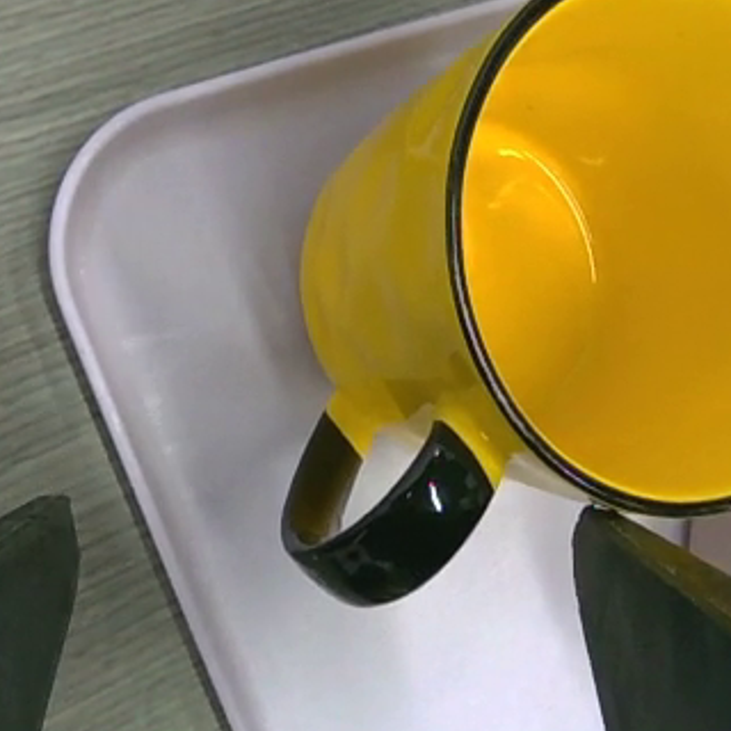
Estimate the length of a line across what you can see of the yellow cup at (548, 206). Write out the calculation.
True span ≈ 7.3 cm
Opposite edges: (500, 31), (633, 511)
Apparent span = √((633 − 500)² + (511 − 31)²) = 498 px
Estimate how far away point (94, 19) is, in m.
0.191
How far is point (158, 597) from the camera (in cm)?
20.1
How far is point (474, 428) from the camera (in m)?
0.135
